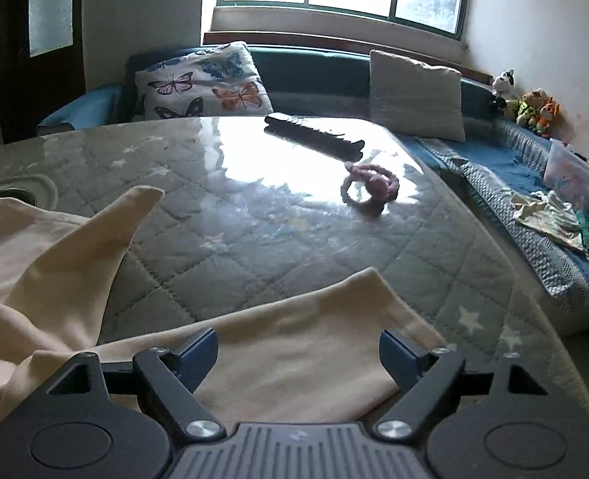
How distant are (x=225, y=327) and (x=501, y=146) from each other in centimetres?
211.7

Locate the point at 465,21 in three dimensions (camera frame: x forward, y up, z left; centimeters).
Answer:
(211.3, 194.5, -148.8)

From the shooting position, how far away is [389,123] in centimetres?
167.5

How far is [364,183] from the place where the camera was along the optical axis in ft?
1.099

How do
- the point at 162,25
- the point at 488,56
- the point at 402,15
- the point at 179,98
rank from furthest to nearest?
the point at 402,15 > the point at 488,56 > the point at 162,25 > the point at 179,98

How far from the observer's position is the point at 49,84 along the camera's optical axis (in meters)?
1.653

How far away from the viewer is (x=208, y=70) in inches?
55.79

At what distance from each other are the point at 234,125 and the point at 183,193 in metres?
0.231

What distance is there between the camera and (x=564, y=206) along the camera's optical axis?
1.027 metres

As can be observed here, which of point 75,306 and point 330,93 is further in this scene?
point 330,93

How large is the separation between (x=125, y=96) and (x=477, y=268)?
5.990 feet

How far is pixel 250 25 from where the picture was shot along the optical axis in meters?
2.053

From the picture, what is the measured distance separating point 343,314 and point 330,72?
1769 millimetres

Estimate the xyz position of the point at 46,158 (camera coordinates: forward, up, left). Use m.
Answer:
(0.399, 0.135, 0.393)

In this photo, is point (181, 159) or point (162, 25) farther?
point (162, 25)

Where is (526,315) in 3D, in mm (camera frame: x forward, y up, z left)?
(215, -60, -191)

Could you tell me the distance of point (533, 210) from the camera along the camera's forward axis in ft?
3.444

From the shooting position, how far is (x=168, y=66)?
4.579 ft

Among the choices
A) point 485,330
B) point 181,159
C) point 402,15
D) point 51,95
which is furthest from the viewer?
point 402,15

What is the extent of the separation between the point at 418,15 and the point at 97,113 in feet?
8.293

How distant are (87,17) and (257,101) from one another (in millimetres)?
1319

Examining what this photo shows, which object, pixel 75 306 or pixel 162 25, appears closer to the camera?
pixel 75 306

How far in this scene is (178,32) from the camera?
155.7 centimetres
